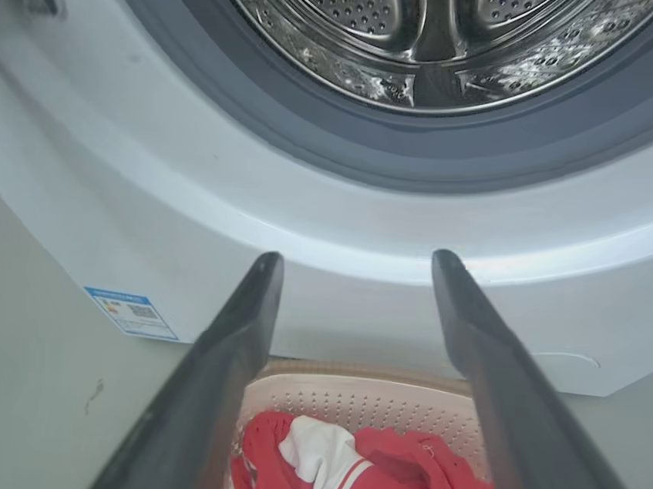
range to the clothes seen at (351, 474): 332 millimeters
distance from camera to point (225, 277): 352 millimeters
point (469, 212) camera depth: 266 millimeters
